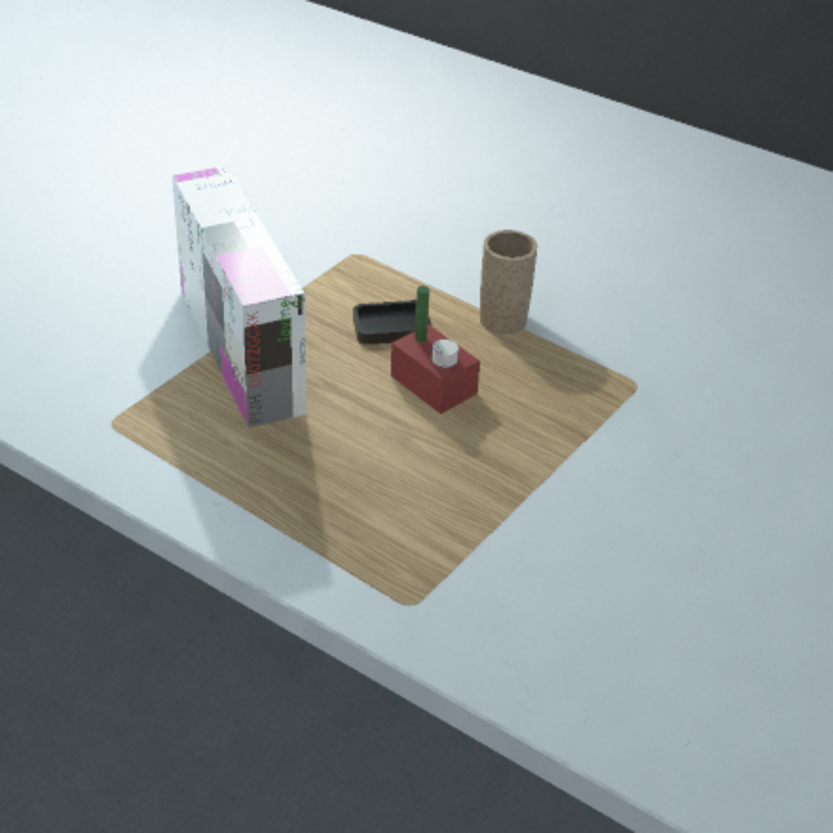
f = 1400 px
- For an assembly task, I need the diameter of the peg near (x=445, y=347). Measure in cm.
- 2.1cm
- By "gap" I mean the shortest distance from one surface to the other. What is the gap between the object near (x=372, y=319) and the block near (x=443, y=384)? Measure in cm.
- 2.4cm
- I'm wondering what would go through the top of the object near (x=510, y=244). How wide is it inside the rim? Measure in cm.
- 4.0cm
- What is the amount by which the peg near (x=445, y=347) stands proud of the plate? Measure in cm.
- 1.2cm
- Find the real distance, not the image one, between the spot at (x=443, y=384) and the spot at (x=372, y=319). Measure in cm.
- 14.2cm
